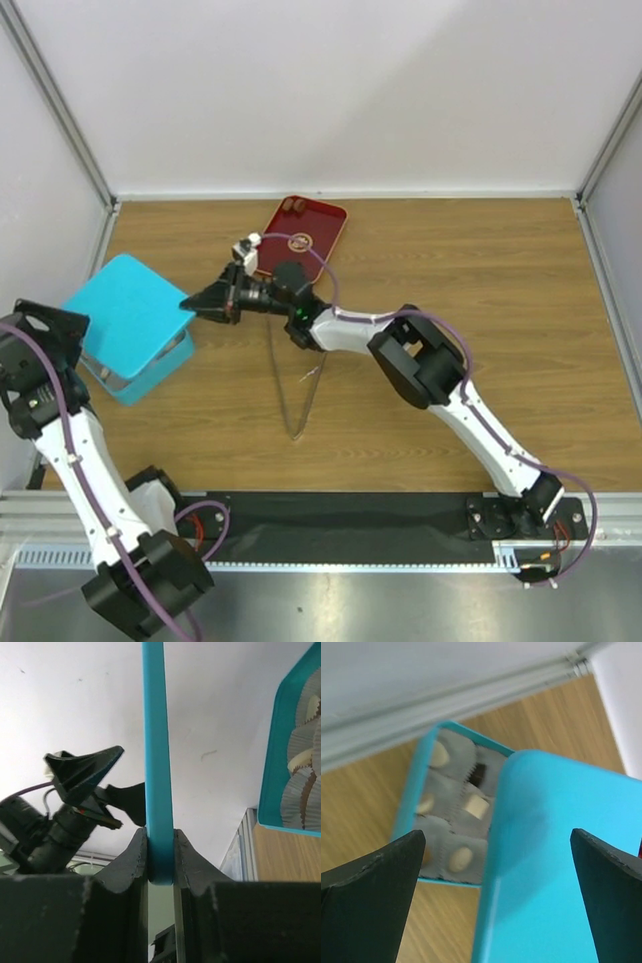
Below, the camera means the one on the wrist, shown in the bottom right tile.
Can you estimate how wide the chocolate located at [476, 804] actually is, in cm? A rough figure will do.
3

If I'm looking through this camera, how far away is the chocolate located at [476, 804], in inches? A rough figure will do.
14

